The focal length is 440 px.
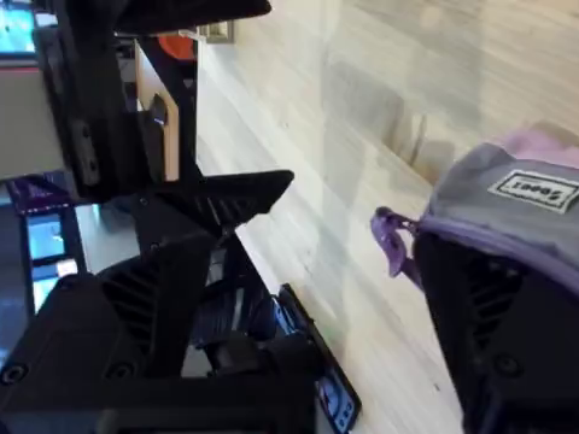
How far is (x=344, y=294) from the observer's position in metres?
0.497

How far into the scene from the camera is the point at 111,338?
0.121m

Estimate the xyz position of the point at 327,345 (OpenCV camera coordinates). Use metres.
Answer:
(0.048, 0.162, 0.558)

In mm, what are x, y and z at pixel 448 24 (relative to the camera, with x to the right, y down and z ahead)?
(111, -135, 301)

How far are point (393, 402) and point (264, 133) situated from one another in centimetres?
37.7

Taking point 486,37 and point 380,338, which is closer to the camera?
point 486,37

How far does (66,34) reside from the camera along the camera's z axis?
24.0 cm

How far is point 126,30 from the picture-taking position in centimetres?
25.4

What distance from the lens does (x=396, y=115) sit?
36.6cm

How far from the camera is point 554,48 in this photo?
0.239m

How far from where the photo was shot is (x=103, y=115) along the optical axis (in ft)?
0.868

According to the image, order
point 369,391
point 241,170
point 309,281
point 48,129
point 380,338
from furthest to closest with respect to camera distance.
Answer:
point 241,170 > point 309,281 > point 369,391 > point 380,338 > point 48,129

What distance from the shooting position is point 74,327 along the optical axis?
0.125m

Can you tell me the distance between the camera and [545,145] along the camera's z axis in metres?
0.238

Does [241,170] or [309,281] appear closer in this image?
[309,281]

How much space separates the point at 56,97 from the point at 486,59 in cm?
26.1

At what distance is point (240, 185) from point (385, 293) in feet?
0.712

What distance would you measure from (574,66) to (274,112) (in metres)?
0.392

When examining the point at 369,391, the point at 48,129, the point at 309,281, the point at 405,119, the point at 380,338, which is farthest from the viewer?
the point at 309,281

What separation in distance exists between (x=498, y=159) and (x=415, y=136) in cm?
11.4

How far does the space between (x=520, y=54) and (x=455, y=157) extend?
0.082m

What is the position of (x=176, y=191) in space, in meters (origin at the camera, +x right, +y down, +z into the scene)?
(-0.069, -0.016, 0.274)

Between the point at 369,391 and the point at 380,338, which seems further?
the point at 369,391
